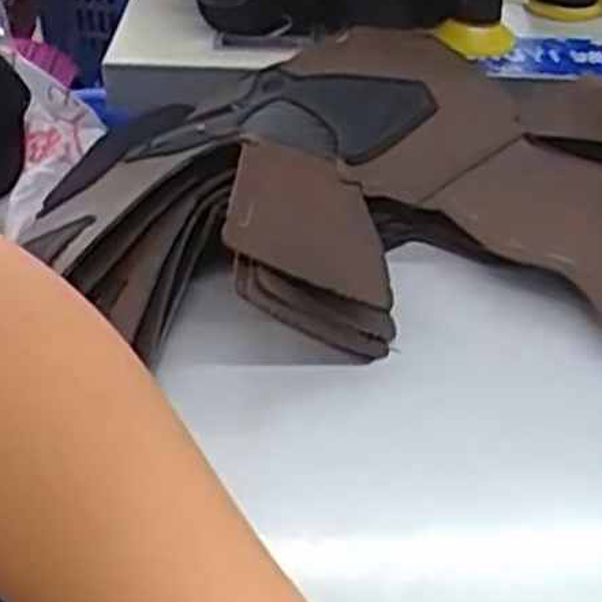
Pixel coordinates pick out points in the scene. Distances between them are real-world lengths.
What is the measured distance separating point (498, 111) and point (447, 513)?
237 mm

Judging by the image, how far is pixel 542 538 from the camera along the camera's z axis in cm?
45.7

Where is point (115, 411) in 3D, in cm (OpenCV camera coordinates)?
(-5.6, 3.4, 30.5)

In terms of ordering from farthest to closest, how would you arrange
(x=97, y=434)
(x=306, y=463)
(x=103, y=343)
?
(x=306, y=463) → (x=103, y=343) → (x=97, y=434)

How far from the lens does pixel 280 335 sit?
46.8 centimetres

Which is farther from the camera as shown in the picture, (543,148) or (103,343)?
(543,148)

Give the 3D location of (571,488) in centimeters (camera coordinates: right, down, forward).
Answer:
(12.8, 8.9, 45.4)

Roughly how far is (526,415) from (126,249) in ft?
0.672

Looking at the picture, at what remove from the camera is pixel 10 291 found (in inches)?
12.93

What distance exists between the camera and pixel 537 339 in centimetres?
45.6

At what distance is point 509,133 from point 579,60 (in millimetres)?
178

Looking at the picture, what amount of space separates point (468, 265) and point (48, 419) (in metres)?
0.263

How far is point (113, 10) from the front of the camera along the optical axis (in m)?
1.575

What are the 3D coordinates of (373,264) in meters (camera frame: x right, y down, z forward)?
(0.035, -0.018, 0.469)

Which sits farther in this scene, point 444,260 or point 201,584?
point 444,260

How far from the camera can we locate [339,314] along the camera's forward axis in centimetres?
44.5

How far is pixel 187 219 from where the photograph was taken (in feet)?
1.554

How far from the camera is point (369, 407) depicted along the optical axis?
1.509ft

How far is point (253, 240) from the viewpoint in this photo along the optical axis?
0.430 m

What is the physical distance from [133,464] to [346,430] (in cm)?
18.4

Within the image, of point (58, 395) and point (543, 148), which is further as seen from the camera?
point (543, 148)

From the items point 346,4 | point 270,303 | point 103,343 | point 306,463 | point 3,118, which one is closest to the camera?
point 103,343

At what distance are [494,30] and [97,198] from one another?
0.321 m
